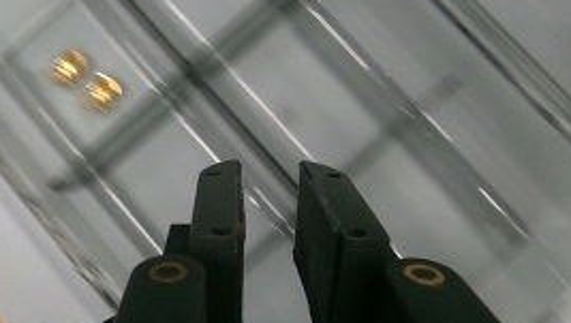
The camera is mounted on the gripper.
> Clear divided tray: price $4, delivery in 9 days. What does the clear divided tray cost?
The clear divided tray costs $4.
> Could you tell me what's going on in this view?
Two dark gripper fingers reach in from the bottom over what looks like clear plastic split into sections by straight walls. Two small, shiny gold-coloured pieces sit close together toward the upper left, and the rest of the sections in view look empty. The picture is a little blurred.
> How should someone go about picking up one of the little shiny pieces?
Pinch it gently with fine tips and lift it straight up, so it doesn't slip away or knock the one beside it.
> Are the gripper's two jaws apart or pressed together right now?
Apart, with a gap between
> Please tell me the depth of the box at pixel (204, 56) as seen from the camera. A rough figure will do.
0.17 metres
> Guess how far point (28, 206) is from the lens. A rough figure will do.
0.16 metres
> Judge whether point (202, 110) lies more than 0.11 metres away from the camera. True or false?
true
